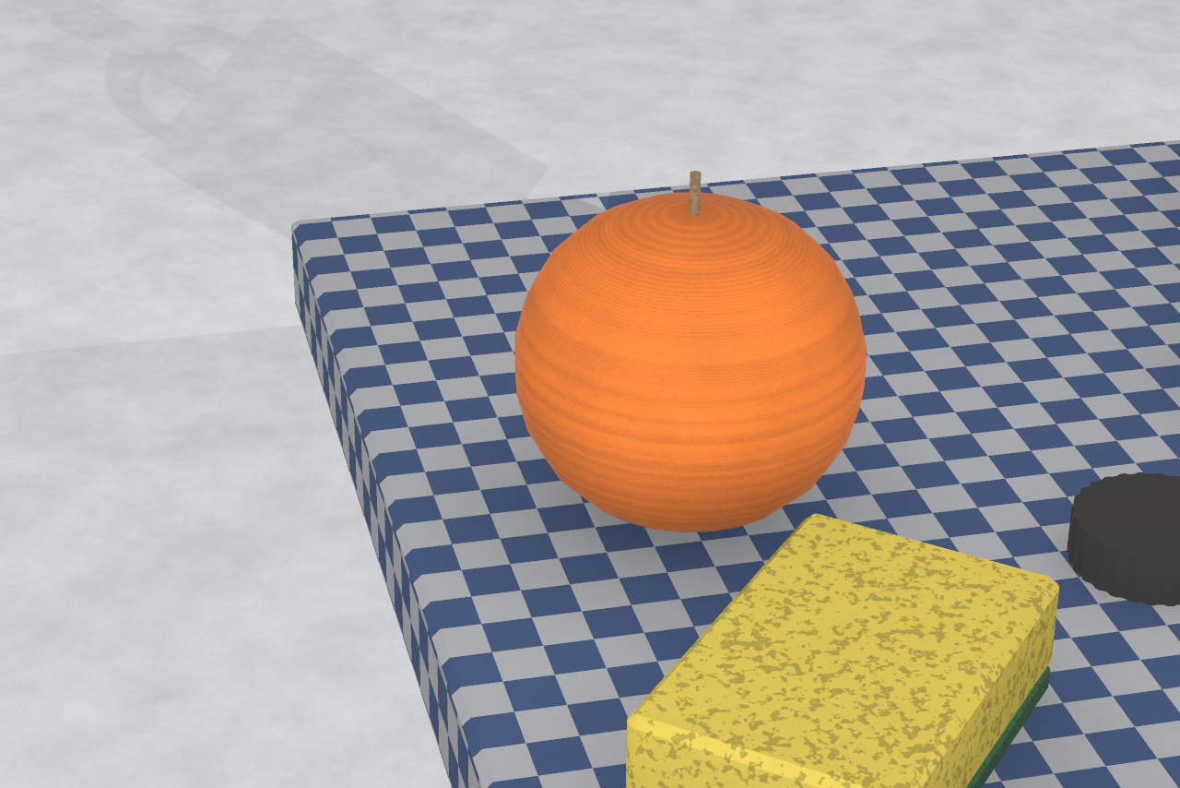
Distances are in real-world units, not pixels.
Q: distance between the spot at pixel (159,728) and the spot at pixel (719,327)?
approx. 127.0 centimetres

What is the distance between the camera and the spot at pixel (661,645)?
approx. 59.0 centimetres

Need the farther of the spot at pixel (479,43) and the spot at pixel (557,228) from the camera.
the spot at pixel (479,43)

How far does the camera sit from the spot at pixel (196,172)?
approx. 260.5 centimetres

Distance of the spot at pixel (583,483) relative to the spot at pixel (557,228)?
approx. 18.5 centimetres

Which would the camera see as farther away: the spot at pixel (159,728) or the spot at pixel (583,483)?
the spot at pixel (159,728)

